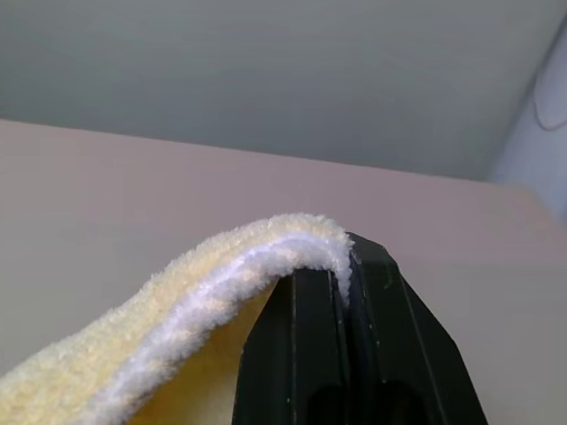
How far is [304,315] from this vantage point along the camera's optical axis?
0.222 feet

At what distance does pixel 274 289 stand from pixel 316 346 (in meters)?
0.014

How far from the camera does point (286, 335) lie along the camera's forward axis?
0.218 ft

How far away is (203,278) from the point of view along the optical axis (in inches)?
3.13

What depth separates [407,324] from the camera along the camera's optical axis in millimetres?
67

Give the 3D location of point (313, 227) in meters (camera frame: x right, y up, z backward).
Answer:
(0.006, -0.003, -0.084)

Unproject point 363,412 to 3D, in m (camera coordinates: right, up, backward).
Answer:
(0.012, -0.029, -0.063)

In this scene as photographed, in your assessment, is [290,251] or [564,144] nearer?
[290,251]

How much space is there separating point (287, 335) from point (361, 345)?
0.011 meters

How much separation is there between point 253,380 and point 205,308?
0.018 m

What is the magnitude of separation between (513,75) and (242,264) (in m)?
0.904

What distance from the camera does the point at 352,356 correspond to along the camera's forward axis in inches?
2.70

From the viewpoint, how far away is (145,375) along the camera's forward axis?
7.1cm

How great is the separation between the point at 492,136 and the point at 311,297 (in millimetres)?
938

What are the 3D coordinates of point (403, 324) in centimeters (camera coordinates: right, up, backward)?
(1.9, -1.7, -6.7)

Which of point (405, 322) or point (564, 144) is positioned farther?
point (564, 144)

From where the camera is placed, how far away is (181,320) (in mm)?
75

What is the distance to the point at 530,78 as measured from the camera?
826 millimetres

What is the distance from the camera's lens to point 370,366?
0.062 metres

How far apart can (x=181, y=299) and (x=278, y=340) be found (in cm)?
2.2
